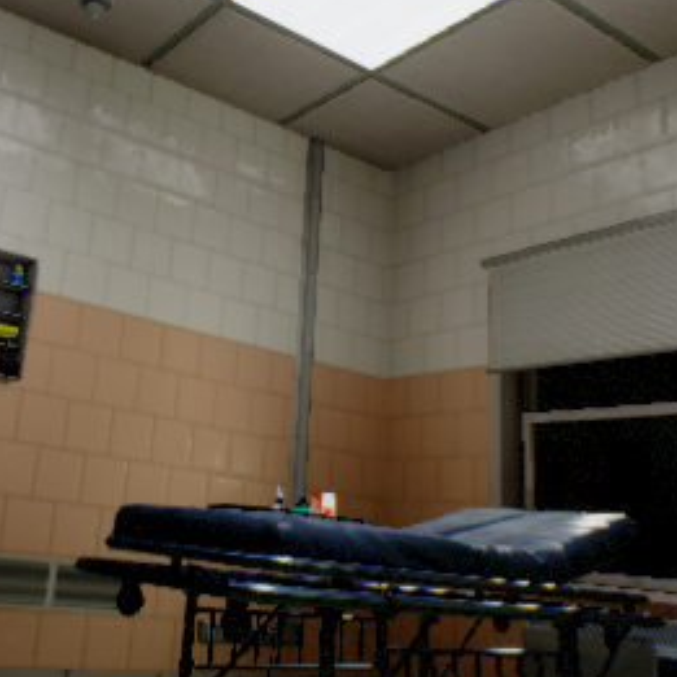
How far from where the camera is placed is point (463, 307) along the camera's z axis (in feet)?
17.0

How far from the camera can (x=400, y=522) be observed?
17.0ft

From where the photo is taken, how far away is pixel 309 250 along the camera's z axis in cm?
517

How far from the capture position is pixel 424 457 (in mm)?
5167

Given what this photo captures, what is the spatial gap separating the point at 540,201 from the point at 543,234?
20 cm

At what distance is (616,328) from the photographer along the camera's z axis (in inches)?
173

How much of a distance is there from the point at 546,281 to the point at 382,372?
1240mm

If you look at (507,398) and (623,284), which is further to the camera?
(507,398)

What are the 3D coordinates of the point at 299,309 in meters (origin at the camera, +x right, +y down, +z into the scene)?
(-0.26, -0.18, 5.08)

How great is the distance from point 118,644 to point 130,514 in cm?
178

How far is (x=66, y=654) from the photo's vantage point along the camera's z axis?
3774 mm

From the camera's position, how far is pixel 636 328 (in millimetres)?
4318

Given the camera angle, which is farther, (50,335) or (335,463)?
(335,463)

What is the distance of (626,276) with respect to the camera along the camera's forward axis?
14.5 ft

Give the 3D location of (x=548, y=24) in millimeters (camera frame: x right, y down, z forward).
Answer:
(965, -1522, 4248)

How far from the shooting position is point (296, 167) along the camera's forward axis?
527 cm

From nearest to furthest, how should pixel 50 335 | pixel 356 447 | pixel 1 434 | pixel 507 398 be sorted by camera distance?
1. pixel 1 434
2. pixel 50 335
3. pixel 507 398
4. pixel 356 447

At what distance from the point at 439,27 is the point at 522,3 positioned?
386 mm

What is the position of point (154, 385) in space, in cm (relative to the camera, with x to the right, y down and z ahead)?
(-99, 25, 431)

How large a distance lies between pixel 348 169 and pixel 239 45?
1.44 meters

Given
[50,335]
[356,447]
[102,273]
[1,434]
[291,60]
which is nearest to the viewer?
[1,434]

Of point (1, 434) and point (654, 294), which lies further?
point (654, 294)

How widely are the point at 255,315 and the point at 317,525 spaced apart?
2.74m
